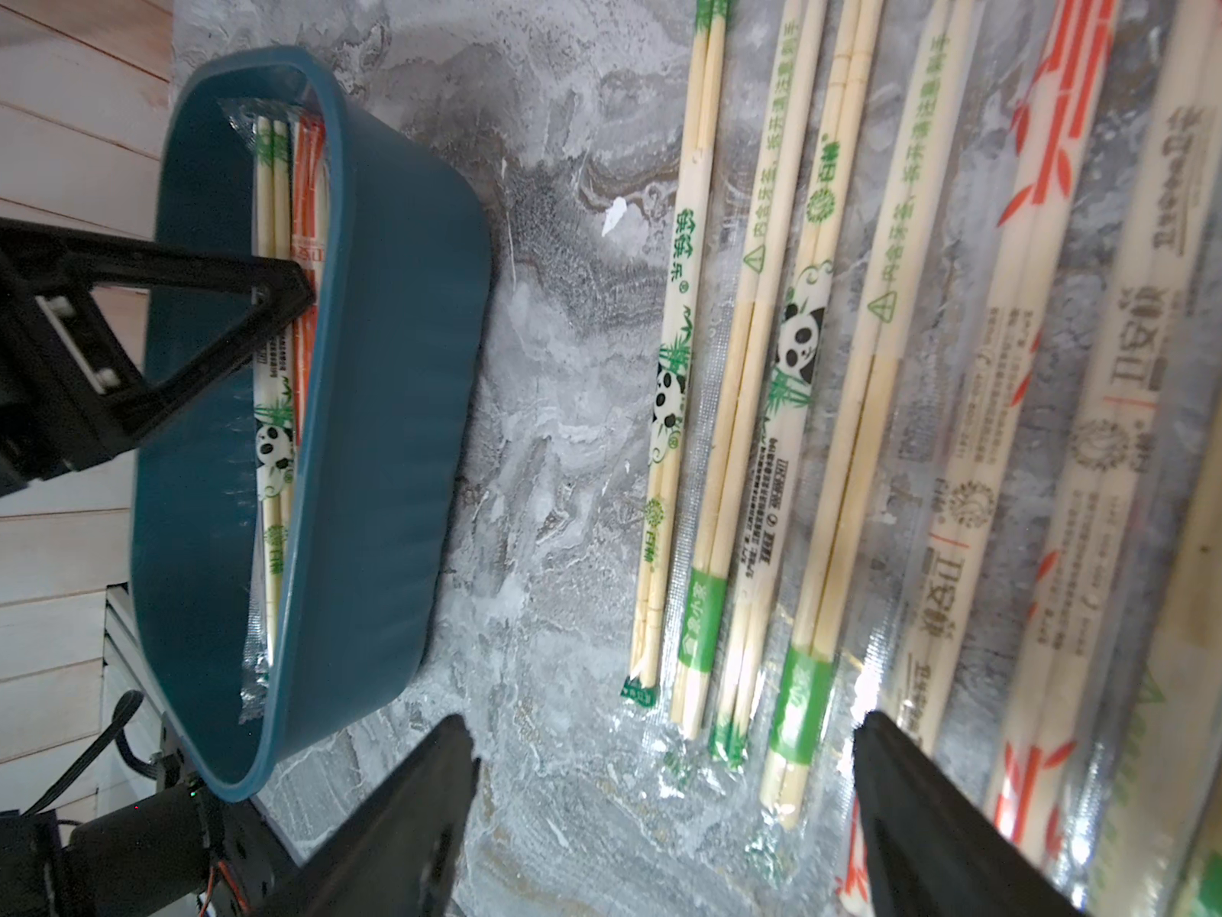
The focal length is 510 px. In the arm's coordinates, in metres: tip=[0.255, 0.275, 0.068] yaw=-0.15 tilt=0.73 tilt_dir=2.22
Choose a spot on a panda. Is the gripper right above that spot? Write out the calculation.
Panda: at (669, 380)
Where the gripper would land: (781, 653)
Error right in the image ≈ -0.033 m
Error up in the image ≈ 0.072 m
Image right, in the arm's axes = (cos(yaw), sin(yaw)) = (cos(-0.15), sin(-0.15)) = (0.989, -0.149)
Image up, in the arm's axes = (-sin(yaw), cos(yaw)) = (0.149, 0.989)
Move = error right × image right + error up × image up = -0.033 × (0.989, -0.149) + 0.072 × (0.149, 0.989) = (-0.022, 0.076) m
Target = tip + move = (0.255, 0.275) + (-0.022, 0.076) = (0.233, 0.351) m
Length of the move = √((-0.022)² + 0.076²) = 0.079 m
Lined up (within 0.02 m)? 0.079 ≥ 0.02, so no
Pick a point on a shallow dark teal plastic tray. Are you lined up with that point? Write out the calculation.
Shallow dark teal plastic tray: at (404, 288)
Where the gripper would land: (781, 653)
Error right in the image ≈ -0.109 m
Error up in the image ≈ 0.100 m
Image right, in the arm's axes = (cos(yaw), sin(yaw)) = (cos(-0.15), sin(-0.15)) = (0.989, -0.149)
Image up, in the arm's axes = (-sin(yaw), cos(yaw)) = (0.149, 0.989)
Move = error right × image right + error up × image up = -0.109 × (0.989, -0.149) + 0.100 × (0.149, 0.989) = (-0.093, 0.115) m
Target = tip + move = (0.255, 0.275) + (-0.093, 0.115) = (0.162, 0.390) m
Length of the move = √((-0.093)² + 0.115²) = 0.148 m
Lined up (within 0.02 m)? 0.148 ≥ 0.02, so no
